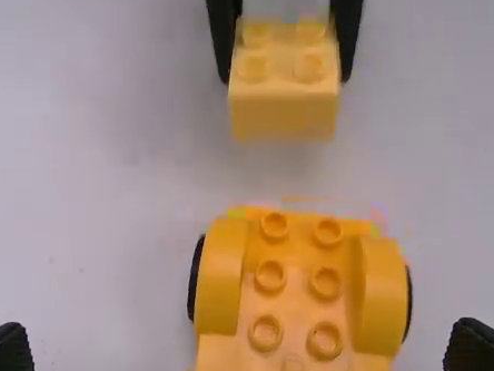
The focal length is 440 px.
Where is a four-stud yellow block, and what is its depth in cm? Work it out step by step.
Location: (284, 84)
Opposite edges: (229, 79), (339, 79)
Size in the image = 339 - 229 = 110 px
Physical size ≈ 3.2 cm
Distance = focal length * physical size / size in the image = 440 * 3.2 / 110 = 12.8 cm
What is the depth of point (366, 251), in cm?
12.1
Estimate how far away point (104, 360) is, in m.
0.13
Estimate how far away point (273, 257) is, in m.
0.13
